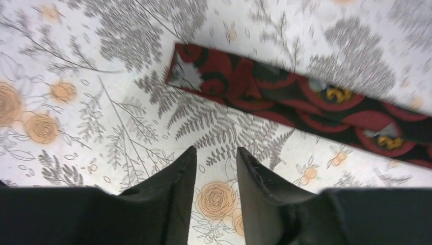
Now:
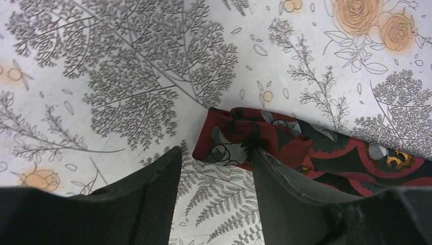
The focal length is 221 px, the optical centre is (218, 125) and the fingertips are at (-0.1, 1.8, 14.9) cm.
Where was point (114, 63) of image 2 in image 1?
[119, 7]
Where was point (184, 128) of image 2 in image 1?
[167, 57]
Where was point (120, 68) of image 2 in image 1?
[123, 11]
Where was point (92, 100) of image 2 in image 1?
[102, 33]
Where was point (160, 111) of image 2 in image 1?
[150, 43]
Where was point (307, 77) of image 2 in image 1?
[265, 21]
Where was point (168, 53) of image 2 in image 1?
[156, 1]
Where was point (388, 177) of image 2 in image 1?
[331, 109]
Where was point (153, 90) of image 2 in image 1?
[145, 27]
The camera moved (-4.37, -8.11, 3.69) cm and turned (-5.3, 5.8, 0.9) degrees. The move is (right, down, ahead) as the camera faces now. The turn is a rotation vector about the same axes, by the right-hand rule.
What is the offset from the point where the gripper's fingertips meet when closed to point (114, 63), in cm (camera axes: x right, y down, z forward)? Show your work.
Match in image 1: (119, 7)
Lens distortion: small
Corrected for the turn = (119, 7) rotated by (5.3, -5.8, -0.9) degrees = (82, -26)
Parallax in y = -26 - 63 = -89 px
Pixels from centre = -26 - 125 = -151 px
Depth = (focal length × move down - pixels from centre × move ahead) / parallax = (221 × (-8.11) - (-151) × 3.69) / (-89) = (-1792.31 - (-557.19)) / (-89) = -1235.12 / (-89) = 13.9 cm
Right of the camera = (x - centre x) × depth / focal length = (114 - 218) × 13.9 / 221 = -6.5 cm
Down from the camera = (y - centre y) × depth / focal length = (63 - 125) × 13.9 / 221 = -3.9 cm
From the fingertips = (right, down, depth) - fingertips = (-6.5, -3.9, 13.9) - (-0.1, 1.8, 14.9) = (-6.4, -5.7, -1.0) cm
If I closed now, would that point be between the fingertips? no
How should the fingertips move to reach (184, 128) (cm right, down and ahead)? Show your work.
Match in image 1: (167, 57)
Lens distortion: small
Corrected for the turn = (167, 57) rotated by (5.3, -5.8, -0.9) degrees = (139, 32)
Parallax in y = 32 - 128 = -96 px
Pixels from centre = 32 - 125 = -93 px
Depth = (focal length × move down - pixels from centre × move ahead) / parallax = (221 × (-8.11) - (-93) × 3.69) / (-96) = (-1792.31 - (-343.17)) / (-96) = -1449.14 / (-96) = 15.1 cm
Right of the camera = (x - centre x) × depth / focal length = (184 - 218) × 15.1 / 221 = -2.3 cm
Down from the camera = (y - centre y) × depth / focal length = (128 - 125) × 15.1 / 221 = 0.2 cm
From the fingertips = (right, down, depth) - fingertips = (-2.3, 0.2, 15.1) - (-0.1, 1.8, 14.9) = (-2.2, -1.6, 0.2) cm
If I closed now, would that point be between the fingertips? maybe
